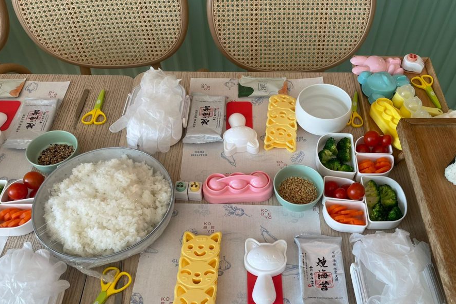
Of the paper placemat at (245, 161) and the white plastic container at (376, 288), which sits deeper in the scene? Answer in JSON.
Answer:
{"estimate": "paper placemat"}
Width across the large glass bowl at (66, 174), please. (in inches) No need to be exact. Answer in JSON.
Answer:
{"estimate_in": 9}
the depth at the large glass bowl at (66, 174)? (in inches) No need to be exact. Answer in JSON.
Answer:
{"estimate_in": 31}
